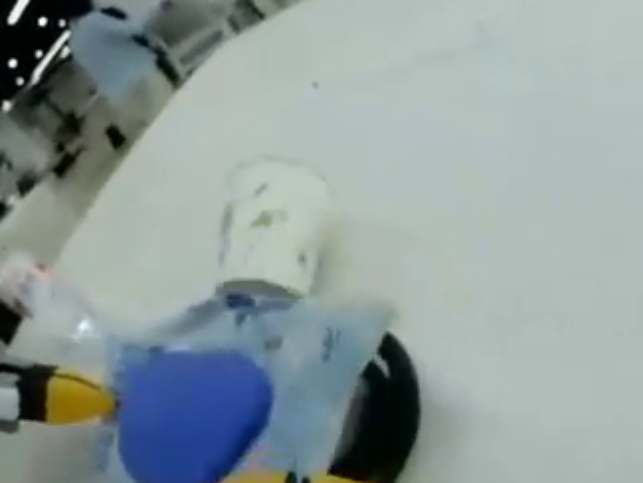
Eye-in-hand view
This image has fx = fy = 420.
**Question:** Give your best guess for how wide the paper cup near (x=275, y=224) is.
**Answer:** 5.9 centimeters

**Question:** I want to know how far the paper cup near (x=275, y=224) is from the camera.
**Answer:** 22.7 centimeters

